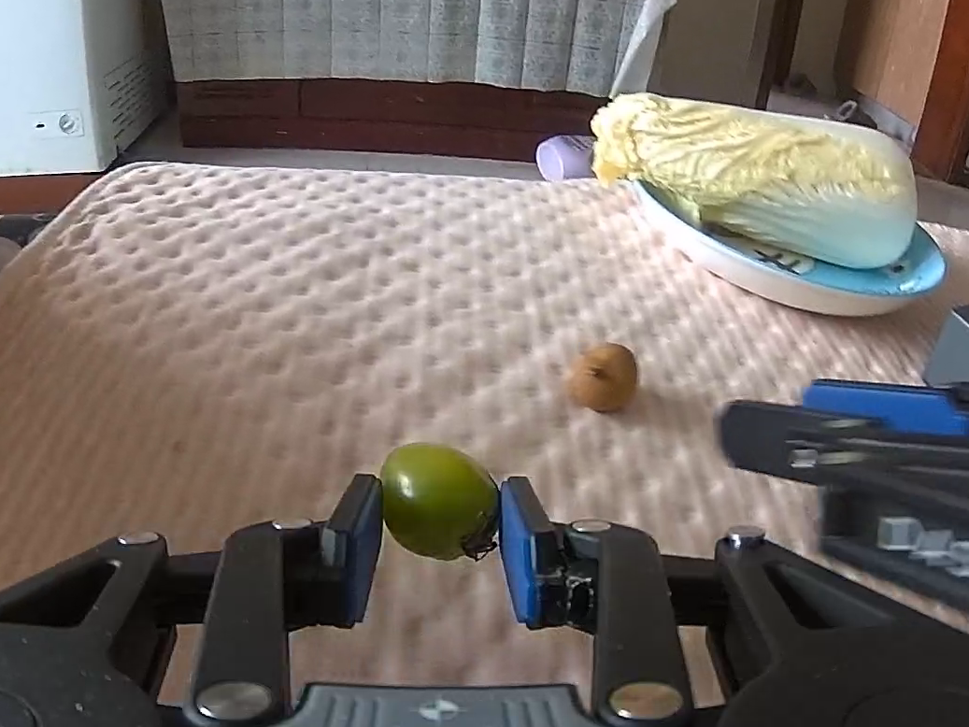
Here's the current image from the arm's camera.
Tell me the distance from the viewpoint to the quilted bed cover near 258,305. Roughly 0.302 meters
What's the grasp width for the brown fruit near 604,377? Roughly 0.028 meters
Could you check which is nearer to the camera, the brown fruit near 604,377 or the blue plate near 819,295? The brown fruit
Depth-wise, the Chinese cabbage near 762,178 or the small green fruit near 440,513: which comes first? The small green fruit
